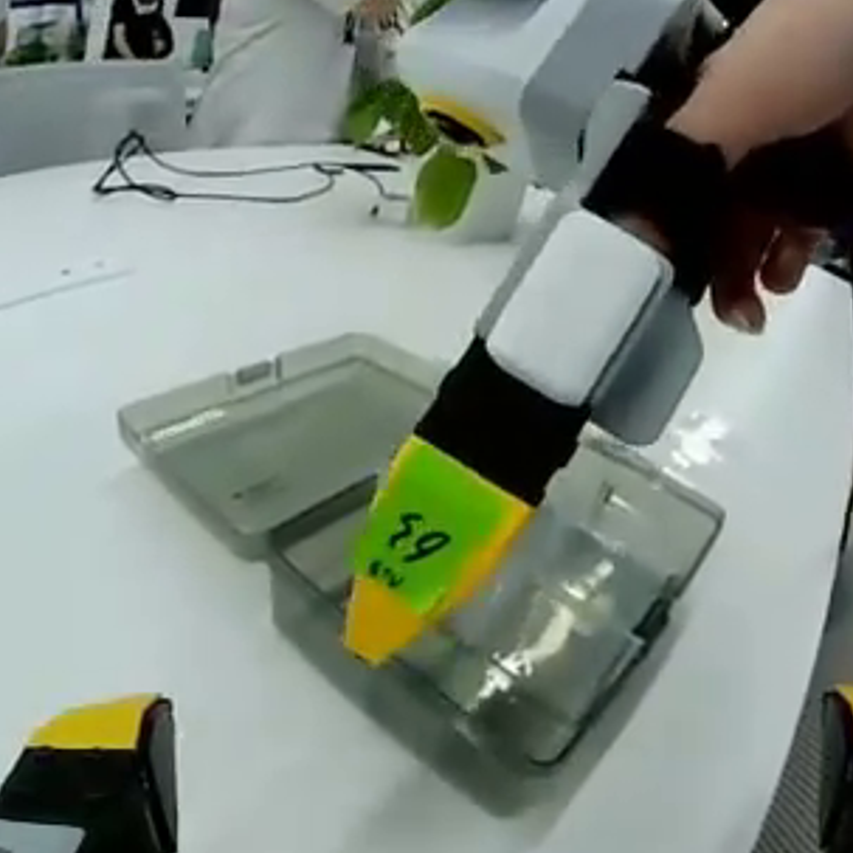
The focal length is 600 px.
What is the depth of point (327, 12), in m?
0.956
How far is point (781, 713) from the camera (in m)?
0.218
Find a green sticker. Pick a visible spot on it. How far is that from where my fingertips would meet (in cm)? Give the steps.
Where the fingertips would meet: pixel (510, 719), depth ~ 11.6 cm
Green sticker: pixel (437, 516), depth ~ 13.2 cm
Ahead = object depth - fingertip depth = 13.2 - 11.6 = 1.6 cm
Right of the fingertips ~ -1.6 cm
Down from the fingertips ~ -4.2 cm
Straight-line distance = sqrt(ahead**2 + right**2 + down**2) = sqrt(1.6**2 + (-1.6)**2 + (-4.2)**2) = 4.8 cm
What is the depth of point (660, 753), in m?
0.194
